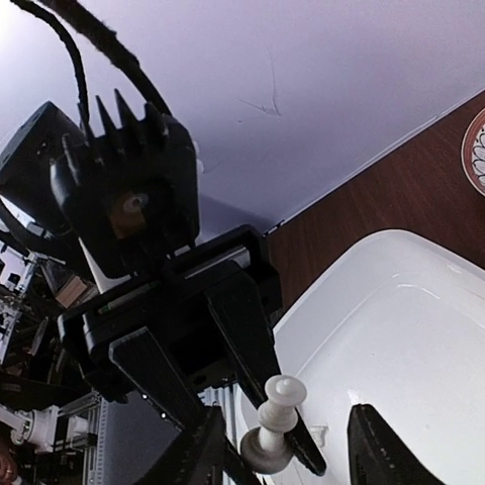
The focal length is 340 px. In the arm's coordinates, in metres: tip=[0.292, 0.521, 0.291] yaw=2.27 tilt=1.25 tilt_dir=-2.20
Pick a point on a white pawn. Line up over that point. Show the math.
White pawn: at (266, 450)
Going straight down, the gripper lands at: (286, 423)
Error right in the picture ≈ -0.014 m
Error up in the picture ≈ -0.007 m
Picture right, in the arm's axes = (cos(yaw), sin(yaw)) = (cos(2.27), sin(2.27)) = (-0.644, 0.765)
Picture up, in the arm's axes = (-sin(yaw), cos(yaw)) = (-0.765, -0.644)
Move = error right × picture right + error up × picture up = -0.014 × (-0.644, 0.765) + (-0.007) × (-0.765, -0.644) = (0.014, -0.006) m
Goal = tip + move = (0.292, 0.521) + (0.014, -0.006) = (0.306, 0.515) m
Distance to move = √(0.014² + (-0.006)²) = 0.015 m
Already lined up (within 0.02 m)? 0.015 < 0.02, so yes
